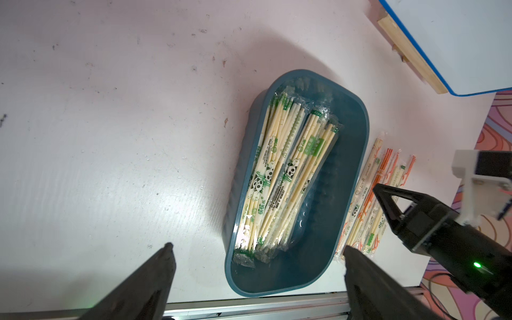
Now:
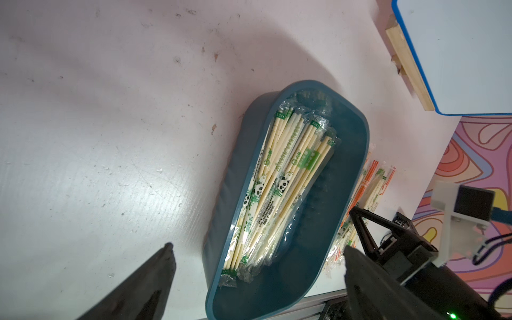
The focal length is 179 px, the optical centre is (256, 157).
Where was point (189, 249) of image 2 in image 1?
[211, 228]
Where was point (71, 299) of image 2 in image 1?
[121, 264]
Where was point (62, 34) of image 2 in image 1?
[116, 58]
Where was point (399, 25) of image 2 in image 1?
[389, 15]
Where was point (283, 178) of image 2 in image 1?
[291, 164]
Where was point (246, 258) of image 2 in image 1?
[261, 240]
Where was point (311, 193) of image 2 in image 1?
[321, 180]
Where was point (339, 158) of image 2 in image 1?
[344, 143]
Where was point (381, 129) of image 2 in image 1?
[392, 117]
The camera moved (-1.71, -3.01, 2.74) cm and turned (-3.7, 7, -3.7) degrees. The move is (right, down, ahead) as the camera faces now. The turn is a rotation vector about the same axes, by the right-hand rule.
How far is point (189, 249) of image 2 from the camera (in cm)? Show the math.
Match in image 1: (211, 228)
Lens distortion: small, but non-square pixels can throw off triangulation
Depth ~ 20.7 cm
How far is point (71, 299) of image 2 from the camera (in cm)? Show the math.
Match in image 1: (121, 264)
Lens distortion: small, but non-square pixels can throw off triangulation
Depth ~ 16.0 cm
